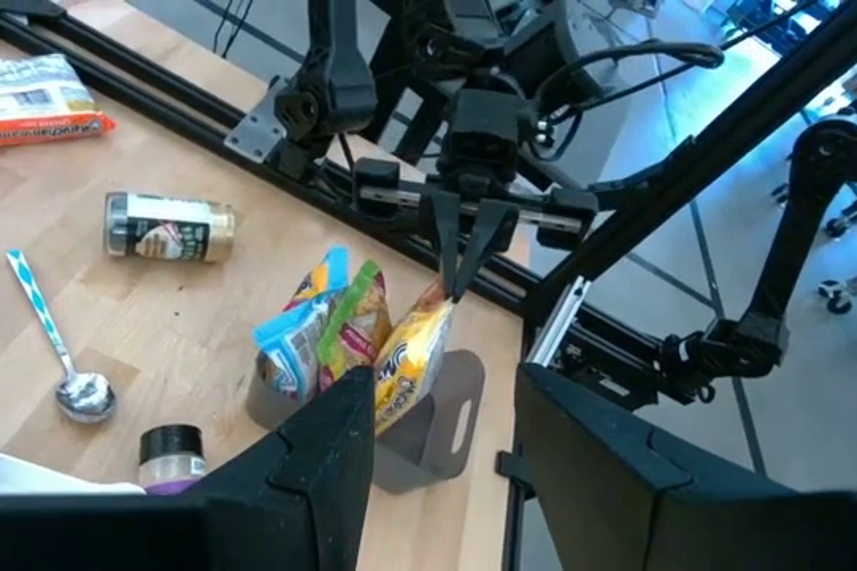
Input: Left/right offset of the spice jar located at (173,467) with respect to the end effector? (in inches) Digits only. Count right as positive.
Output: -6.6
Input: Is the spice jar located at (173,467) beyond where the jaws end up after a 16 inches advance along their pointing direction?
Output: no
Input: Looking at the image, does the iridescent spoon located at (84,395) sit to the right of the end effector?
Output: no
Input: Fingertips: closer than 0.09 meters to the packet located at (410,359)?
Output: no
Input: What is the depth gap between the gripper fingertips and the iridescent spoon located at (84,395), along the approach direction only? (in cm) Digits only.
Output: 23.8
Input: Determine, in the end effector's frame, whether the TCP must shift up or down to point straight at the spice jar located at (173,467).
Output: down
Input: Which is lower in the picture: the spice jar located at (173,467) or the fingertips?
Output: the spice jar located at (173,467)
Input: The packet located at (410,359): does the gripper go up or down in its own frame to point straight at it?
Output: down
